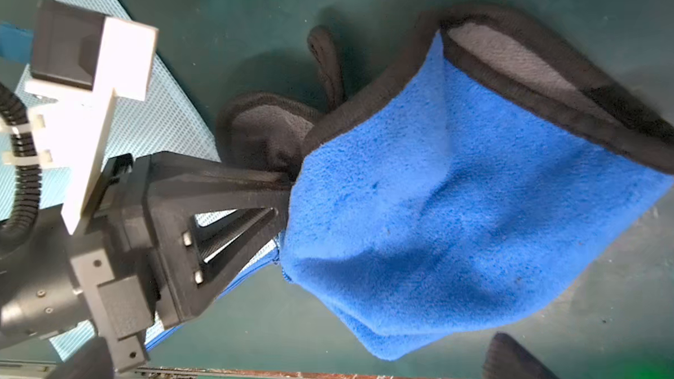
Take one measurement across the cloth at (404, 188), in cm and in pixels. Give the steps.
Physical size ≈ 15.8 cm
Opposite edges: (302, 287), (562, 37)
Size in pixels = √((562 - 302)² + (287 - 37)²) = 361 px
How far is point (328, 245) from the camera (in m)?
0.184
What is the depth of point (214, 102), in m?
0.257
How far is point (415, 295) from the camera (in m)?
0.185
